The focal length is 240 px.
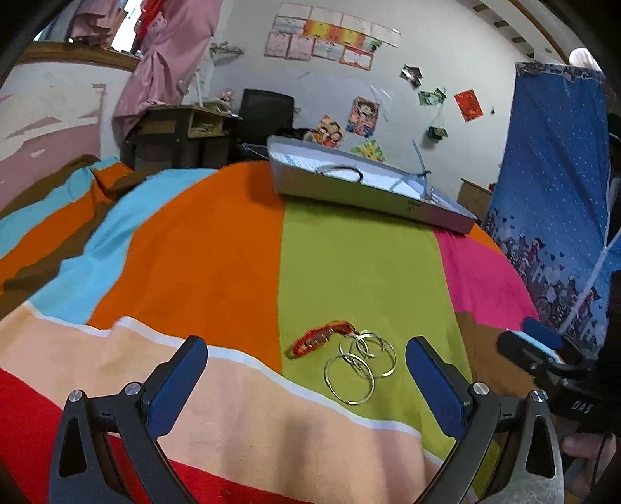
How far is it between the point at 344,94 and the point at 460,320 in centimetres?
212.3

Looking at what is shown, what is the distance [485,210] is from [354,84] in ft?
4.916

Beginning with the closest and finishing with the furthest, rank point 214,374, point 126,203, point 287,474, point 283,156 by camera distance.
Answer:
point 287,474 → point 214,374 → point 126,203 → point 283,156

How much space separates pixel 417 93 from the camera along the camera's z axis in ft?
5.256

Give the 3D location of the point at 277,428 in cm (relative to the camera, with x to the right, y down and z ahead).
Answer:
(-1.7, 9.2, 11.7)

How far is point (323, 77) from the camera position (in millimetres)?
1553

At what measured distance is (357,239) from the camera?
0.266 m

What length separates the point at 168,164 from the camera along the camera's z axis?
35.80 inches

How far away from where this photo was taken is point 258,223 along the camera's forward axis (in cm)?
24.1

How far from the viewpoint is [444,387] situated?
7.0 centimetres

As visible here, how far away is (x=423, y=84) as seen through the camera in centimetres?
154.4

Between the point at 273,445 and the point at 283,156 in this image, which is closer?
the point at 273,445

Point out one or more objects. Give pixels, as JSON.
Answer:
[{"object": "dark ring", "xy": [341, 173]}, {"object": "red beaded bracelet", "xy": [320, 338]}]

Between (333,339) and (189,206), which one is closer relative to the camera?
(333,339)

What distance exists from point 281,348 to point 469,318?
0.756 ft

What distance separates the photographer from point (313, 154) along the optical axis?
448 mm

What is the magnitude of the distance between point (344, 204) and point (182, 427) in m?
0.279

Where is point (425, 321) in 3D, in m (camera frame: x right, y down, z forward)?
(0.130, 0.057, 0.234)
